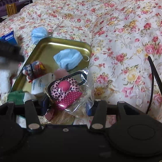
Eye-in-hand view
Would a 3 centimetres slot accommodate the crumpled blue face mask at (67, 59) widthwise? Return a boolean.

false

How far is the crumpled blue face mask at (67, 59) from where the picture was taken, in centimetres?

33.4 centimetres

